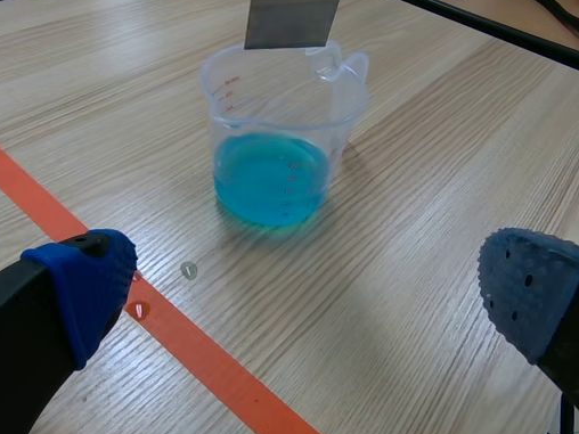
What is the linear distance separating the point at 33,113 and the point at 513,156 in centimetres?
39.3

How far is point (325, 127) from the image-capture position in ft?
0.77

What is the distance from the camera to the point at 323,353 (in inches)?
9.23

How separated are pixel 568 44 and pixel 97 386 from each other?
0.63 metres

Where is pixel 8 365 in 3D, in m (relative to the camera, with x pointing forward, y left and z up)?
(0.072, 0.047, -0.025)

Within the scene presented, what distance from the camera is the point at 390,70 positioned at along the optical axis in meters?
0.47

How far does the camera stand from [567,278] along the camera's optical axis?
3.35 inches

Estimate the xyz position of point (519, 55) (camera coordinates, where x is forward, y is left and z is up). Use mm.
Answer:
(530, -266, 188)

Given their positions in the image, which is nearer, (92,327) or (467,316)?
(92,327)

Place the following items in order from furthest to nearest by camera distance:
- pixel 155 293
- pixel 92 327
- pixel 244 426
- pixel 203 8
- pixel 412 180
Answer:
pixel 203 8 > pixel 412 180 > pixel 155 293 > pixel 244 426 > pixel 92 327

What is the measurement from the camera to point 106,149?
32.6 centimetres

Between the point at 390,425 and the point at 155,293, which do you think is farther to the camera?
the point at 155,293

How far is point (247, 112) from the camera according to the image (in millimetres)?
310

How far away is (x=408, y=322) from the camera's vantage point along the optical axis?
0.25 metres

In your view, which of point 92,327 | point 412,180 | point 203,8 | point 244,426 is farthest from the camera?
point 203,8

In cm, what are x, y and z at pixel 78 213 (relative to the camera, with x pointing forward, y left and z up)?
(28.0, 13.5, 0.2)

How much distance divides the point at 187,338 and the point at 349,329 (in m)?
0.09

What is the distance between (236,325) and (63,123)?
0.22 meters

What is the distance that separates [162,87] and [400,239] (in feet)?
0.81

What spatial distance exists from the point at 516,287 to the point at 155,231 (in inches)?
8.79

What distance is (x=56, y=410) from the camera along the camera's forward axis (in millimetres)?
197

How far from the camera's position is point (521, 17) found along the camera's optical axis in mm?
615
